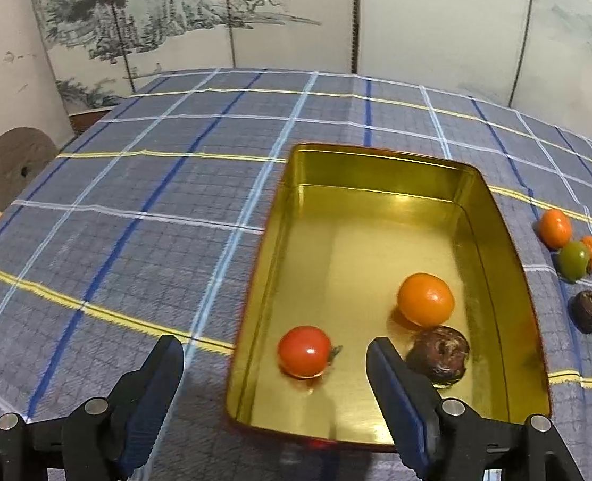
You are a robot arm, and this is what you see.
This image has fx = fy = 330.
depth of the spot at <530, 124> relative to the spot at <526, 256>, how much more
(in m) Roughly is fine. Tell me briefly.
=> 0.23 meters more distance.
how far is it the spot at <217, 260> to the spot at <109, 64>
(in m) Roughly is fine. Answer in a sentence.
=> I'd say 1.40 meters.
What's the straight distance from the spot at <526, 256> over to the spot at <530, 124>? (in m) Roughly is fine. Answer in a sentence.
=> It comes to 0.40 meters.
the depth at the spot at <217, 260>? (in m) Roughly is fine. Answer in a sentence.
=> Its depth is about 0.25 meters.
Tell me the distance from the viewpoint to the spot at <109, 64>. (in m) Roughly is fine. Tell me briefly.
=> Somewhere near 1.12 meters.
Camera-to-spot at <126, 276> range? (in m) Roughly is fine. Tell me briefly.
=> Looks like 0.24 meters.
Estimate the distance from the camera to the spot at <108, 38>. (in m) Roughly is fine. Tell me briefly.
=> About 1.02 meters from the camera.
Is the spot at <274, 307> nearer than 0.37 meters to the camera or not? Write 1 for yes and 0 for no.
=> 1
